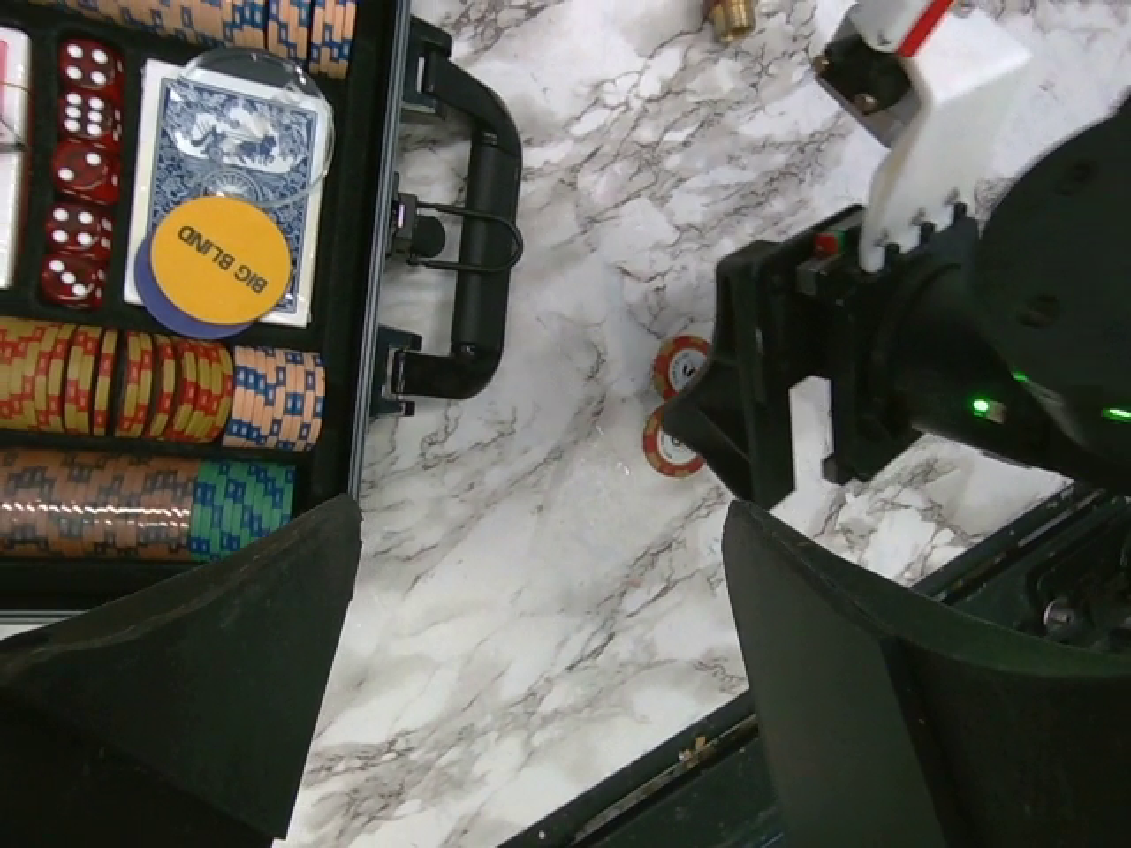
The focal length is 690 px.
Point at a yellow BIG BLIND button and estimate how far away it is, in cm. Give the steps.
Pixel: (221, 255)
Endpoints: (220, 196), (220, 324)
Size in the image = 324 - 196 = 128 px
Actual size ≈ 4.7 cm
Depth = focal length * actual size / size in the image = 690 * 4.7 / 128 = 25.3 cm
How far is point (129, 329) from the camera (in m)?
0.257
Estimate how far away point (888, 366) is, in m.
0.226
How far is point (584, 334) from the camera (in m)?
0.346
